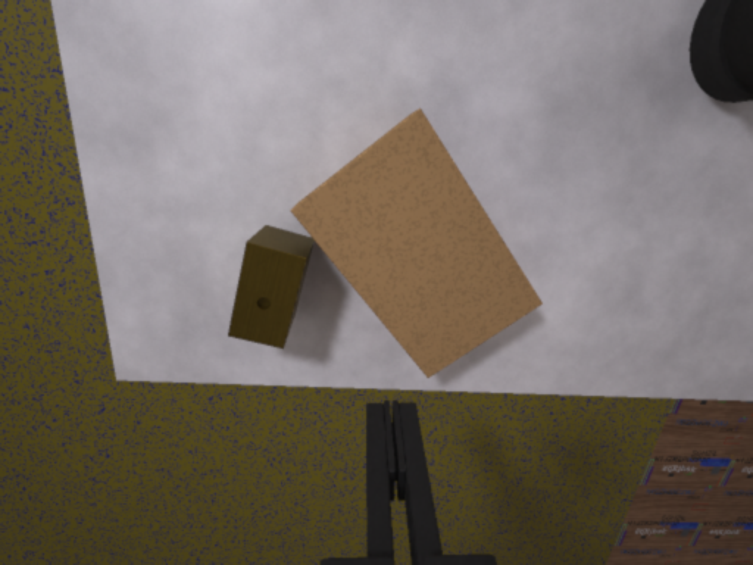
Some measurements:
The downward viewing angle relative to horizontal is 70 deg.
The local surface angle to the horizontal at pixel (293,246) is 90 deg.
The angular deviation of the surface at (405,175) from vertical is 90 deg.
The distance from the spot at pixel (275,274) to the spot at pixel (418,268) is 10 cm.
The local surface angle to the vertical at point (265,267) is 90 deg.
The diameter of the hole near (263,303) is 1 cm.
